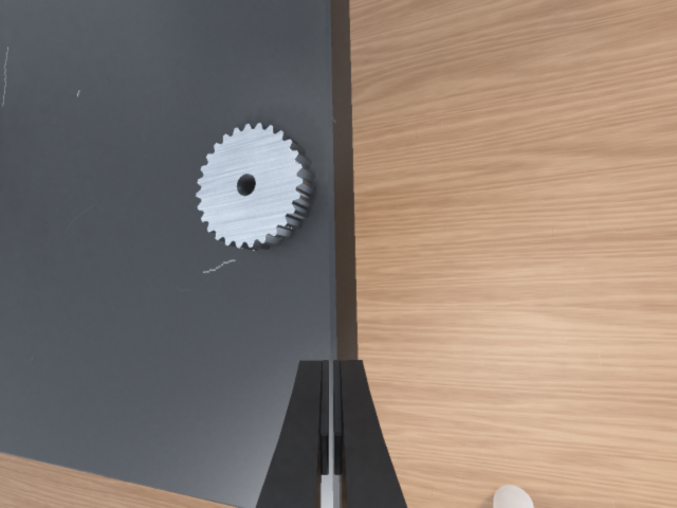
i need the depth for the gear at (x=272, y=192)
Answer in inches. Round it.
6 inches
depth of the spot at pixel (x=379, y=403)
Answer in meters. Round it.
1.08 meters
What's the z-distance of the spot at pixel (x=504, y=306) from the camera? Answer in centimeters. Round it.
98 centimeters
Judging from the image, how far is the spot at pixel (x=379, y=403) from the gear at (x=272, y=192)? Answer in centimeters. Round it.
104 centimeters
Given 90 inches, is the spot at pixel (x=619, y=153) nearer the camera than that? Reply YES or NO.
YES
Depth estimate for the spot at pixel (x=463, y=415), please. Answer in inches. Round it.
39 inches
